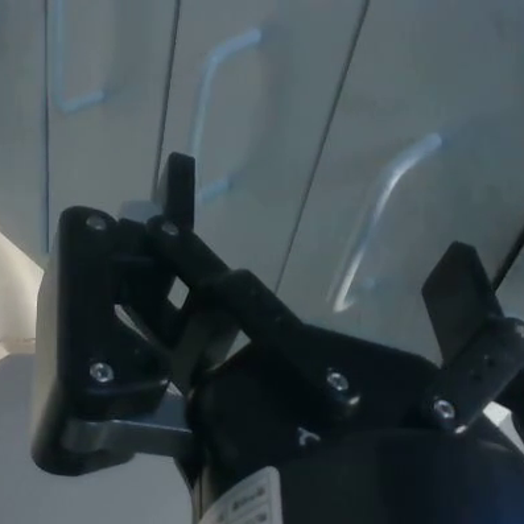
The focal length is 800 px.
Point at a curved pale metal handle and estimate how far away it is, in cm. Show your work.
Position in the image: (425, 145)
Opposite edges: (335, 293), (420, 140)
Apparent span = √((420 − 335)² + (293 − 140)²) = 175 px
True span ≈ 5.7 cm
Depth = focal length × true span ÷ apparent span = 800 × 5.7 ÷ 175 = 26.1 cm
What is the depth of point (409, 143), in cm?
26.2
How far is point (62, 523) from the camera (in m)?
1.281
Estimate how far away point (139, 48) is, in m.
0.329
